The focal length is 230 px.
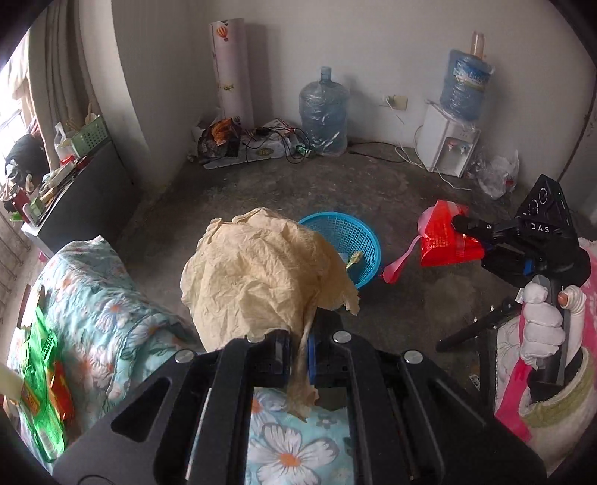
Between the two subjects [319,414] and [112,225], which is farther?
[112,225]

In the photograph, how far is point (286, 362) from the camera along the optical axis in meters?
0.07

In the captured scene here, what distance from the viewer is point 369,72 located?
1017 millimetres

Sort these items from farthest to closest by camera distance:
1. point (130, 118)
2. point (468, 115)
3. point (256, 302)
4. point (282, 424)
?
point (468, 115) → point (130, 118) → point (282, 424) → point (256, 302)

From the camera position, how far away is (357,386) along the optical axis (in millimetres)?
52

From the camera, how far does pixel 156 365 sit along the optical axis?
17.0 centimetres

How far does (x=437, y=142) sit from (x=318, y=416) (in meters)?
1.35

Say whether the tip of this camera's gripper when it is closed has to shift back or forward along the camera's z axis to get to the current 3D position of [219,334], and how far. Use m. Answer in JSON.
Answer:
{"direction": "back", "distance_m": 0.032}

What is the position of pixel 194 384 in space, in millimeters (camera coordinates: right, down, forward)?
(-34, 47, 56)

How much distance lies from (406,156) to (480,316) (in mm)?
1019

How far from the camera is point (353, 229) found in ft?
2.19

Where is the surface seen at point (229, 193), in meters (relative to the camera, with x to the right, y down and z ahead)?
(-0.342, -0.211, 1.051)

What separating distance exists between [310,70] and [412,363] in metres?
1.42

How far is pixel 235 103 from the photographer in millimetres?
1071

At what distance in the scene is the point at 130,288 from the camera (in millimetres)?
386

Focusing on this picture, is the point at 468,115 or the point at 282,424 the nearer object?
the point at 282,424

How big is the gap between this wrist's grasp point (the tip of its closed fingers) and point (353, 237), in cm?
57.7

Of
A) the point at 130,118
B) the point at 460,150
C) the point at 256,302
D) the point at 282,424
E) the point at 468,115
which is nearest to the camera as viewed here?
the point at 256,302

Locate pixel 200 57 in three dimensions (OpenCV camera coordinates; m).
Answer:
(-0.625, -1.128, 1.004)

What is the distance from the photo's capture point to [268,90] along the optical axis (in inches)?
47.03

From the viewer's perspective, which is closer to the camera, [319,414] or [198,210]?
[319,414]

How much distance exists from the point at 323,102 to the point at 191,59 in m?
0.89

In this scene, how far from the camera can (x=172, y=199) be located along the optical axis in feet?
3.42

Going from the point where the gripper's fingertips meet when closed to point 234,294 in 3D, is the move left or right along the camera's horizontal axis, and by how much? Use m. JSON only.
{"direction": "left", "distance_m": 0.032}

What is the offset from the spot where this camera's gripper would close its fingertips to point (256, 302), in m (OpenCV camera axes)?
(-0.020, -0.005, -0.029)

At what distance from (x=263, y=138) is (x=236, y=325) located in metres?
1.24

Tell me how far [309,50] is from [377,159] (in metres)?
0.76
